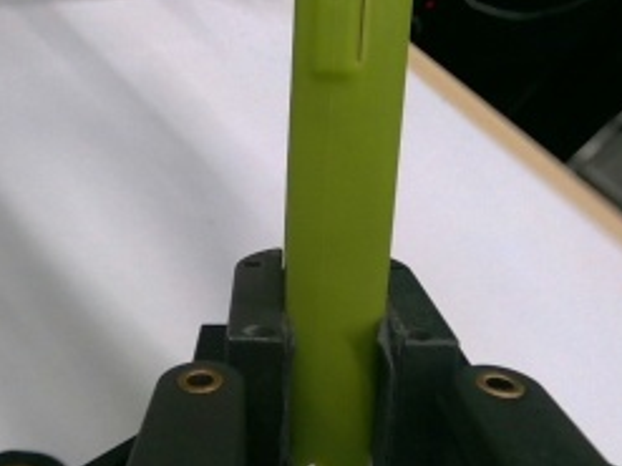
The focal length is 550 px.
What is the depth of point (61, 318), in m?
0.178
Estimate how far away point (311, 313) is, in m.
0.076
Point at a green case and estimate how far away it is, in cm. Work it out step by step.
Pixel: (341, 192)
Endpoints: (286, 251), (389, 256)
Size in pixels = √((389 − 286)² + (256 − 251)²) = 103 px
Actual size ≈ 1.4 cm
Distance from the camera = focal length × actual size / size in pixels = 550 × 1.4 / 103 = 7.5 cm
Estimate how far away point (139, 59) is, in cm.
28.3
